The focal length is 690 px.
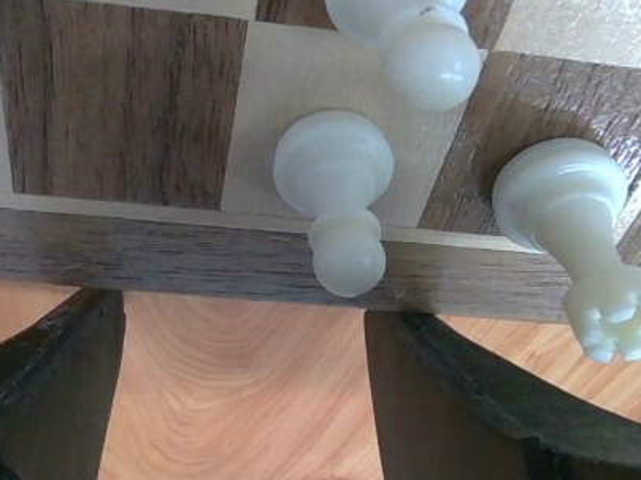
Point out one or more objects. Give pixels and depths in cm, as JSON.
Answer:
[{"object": "board", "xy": [107, 76], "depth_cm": 9.4}, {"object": "white rook", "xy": [581, 236], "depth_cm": 9.9}]

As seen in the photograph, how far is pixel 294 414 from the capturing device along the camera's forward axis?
190 millimetres

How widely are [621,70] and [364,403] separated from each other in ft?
0.383

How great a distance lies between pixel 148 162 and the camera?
0.105m

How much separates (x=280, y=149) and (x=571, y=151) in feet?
0.138

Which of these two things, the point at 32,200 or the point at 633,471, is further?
the point at 32,200

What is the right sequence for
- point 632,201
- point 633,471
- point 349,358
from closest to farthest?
point 633,471
point 632,201
point 349,358

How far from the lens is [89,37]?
9.0 centimetres

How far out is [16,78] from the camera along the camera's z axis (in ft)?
0.306

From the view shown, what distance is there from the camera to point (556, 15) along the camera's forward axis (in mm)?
92

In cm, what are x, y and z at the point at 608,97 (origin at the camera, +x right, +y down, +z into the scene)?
(4.1, -2.1, 10.1)

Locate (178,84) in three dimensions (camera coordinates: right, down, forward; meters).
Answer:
(-0.021, -0.022, 0.096)

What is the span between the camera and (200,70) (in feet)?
0.311

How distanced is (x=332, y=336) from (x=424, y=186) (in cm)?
6.5

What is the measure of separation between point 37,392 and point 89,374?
0.027m

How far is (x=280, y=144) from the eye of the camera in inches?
4.00

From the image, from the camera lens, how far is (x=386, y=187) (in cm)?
10.4

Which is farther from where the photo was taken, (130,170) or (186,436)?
(186,436)
